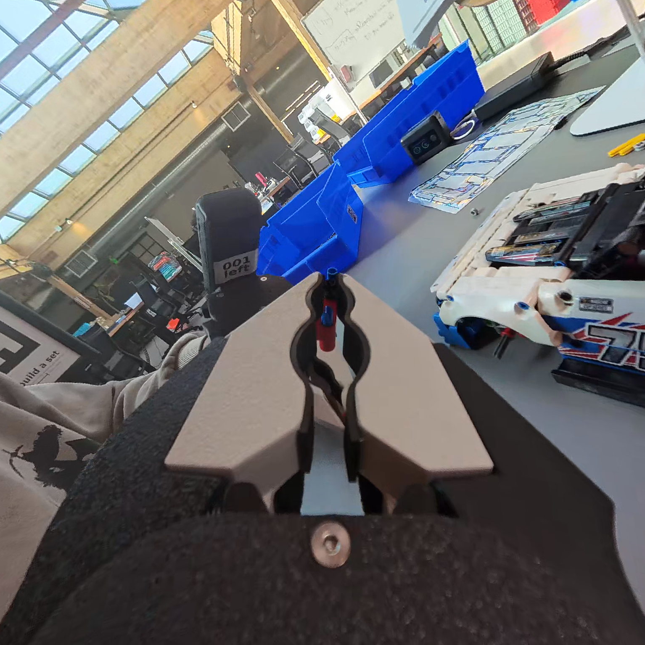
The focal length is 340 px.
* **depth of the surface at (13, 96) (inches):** 188.6
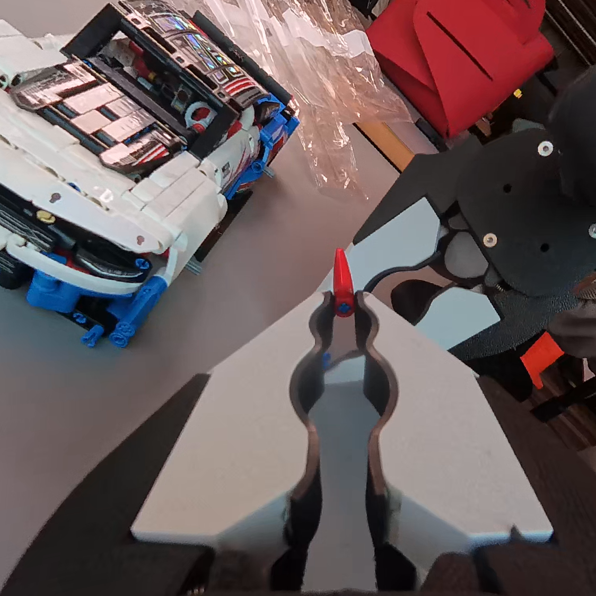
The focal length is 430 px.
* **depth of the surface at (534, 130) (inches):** 6.9
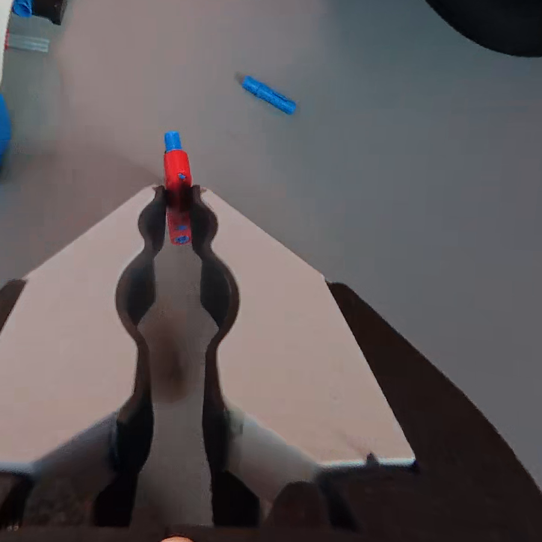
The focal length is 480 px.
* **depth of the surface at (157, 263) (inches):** 6.4
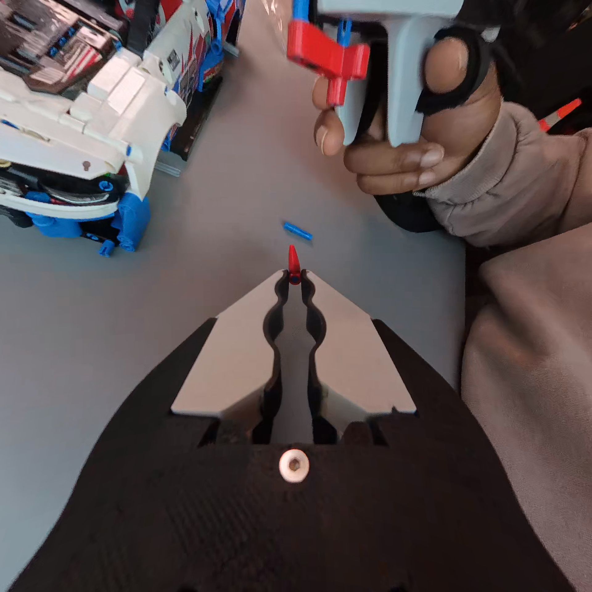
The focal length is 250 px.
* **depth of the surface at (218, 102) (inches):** 8.2
